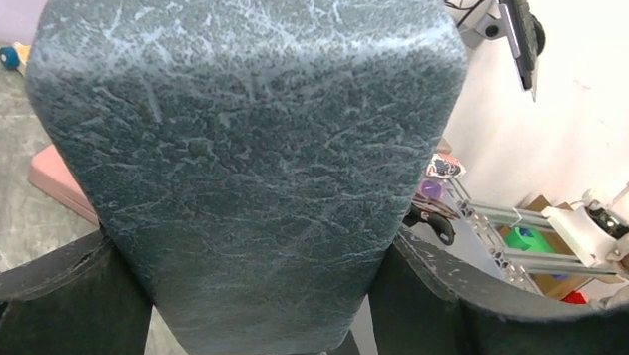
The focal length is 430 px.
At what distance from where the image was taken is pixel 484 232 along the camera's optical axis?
2.875 ft

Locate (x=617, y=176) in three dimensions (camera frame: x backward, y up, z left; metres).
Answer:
(-1.979, 0.009, -1.331)

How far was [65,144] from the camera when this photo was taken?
65mm

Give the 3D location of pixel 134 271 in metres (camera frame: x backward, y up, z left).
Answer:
(-0.103, -0.023, 0.044)

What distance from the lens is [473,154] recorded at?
1546mm

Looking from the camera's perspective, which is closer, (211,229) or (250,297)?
(211,229)

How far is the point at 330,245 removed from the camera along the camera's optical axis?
0.101 metres

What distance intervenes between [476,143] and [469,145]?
0.089ft

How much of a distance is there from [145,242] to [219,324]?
57 millimetres

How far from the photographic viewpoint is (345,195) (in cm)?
8.5

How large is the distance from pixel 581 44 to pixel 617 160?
30.45 inches

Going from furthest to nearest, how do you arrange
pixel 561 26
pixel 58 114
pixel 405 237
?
pixel 561 26, pixel 405 237, pixel 58 114

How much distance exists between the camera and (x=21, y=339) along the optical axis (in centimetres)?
6.1

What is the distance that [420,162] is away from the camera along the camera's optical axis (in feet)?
0.257

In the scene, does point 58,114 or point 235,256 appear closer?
point 58,114

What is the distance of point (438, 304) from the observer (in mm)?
77

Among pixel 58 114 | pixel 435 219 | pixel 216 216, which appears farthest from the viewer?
pixel 435 219

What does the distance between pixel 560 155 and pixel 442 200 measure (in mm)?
1141

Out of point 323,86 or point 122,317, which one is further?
point 122,317

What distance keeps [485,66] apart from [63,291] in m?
1.345

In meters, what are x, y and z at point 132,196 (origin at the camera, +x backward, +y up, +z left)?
(-0.078, -0.004, 0.034)

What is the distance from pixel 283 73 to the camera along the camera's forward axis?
0.060m
